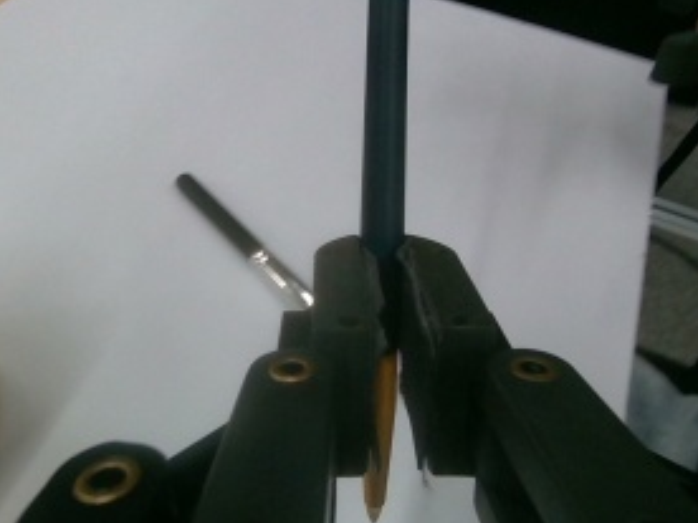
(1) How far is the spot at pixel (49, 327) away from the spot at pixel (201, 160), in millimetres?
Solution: 133mm
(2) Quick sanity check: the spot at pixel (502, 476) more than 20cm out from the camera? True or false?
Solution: false
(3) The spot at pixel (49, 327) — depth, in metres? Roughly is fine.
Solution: 0.27m
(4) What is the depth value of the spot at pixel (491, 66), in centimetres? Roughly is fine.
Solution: 43cm
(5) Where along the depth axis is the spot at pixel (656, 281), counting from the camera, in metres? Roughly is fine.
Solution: 1.18m
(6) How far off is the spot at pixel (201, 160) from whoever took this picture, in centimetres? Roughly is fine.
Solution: 34cm
